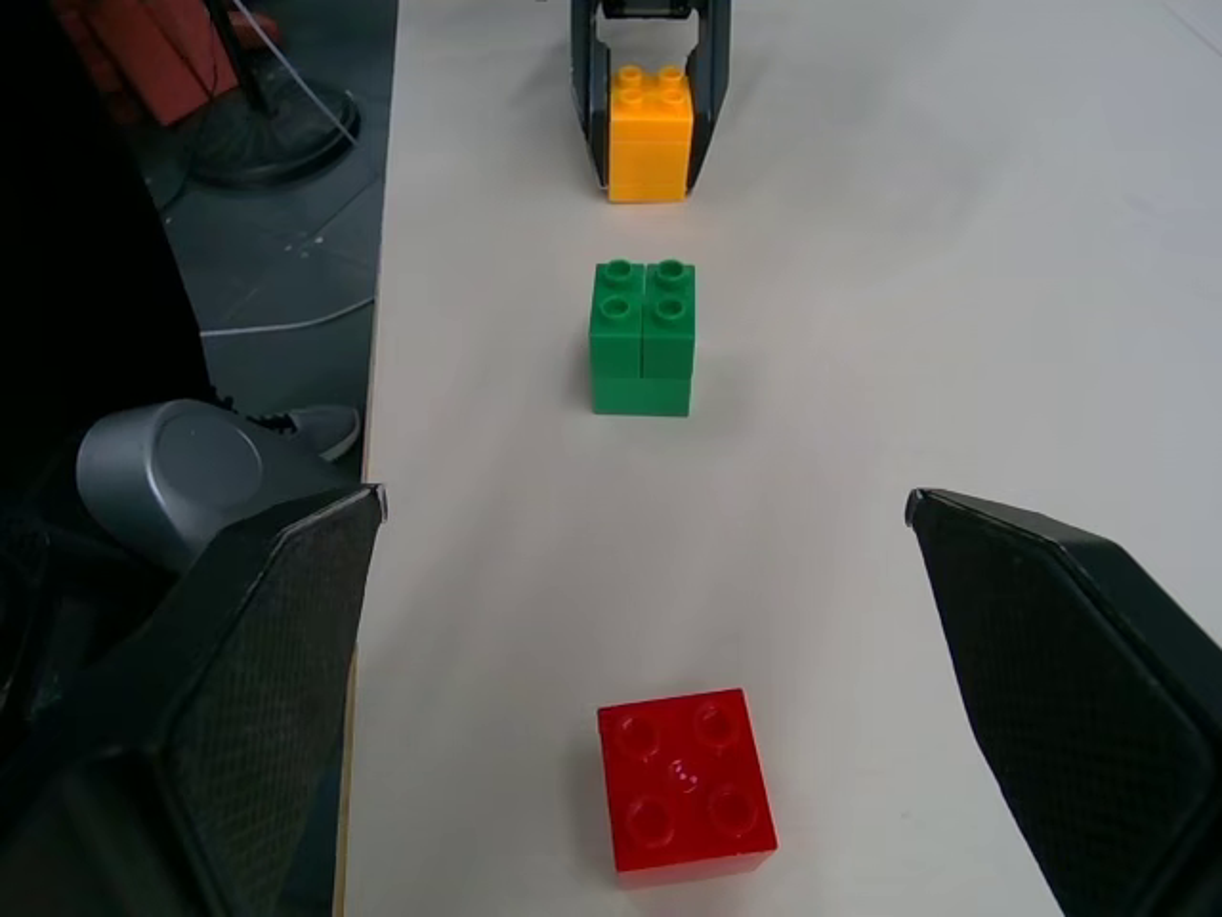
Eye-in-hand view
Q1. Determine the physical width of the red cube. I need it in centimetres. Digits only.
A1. 3.0

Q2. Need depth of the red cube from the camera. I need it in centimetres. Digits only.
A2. 14.5

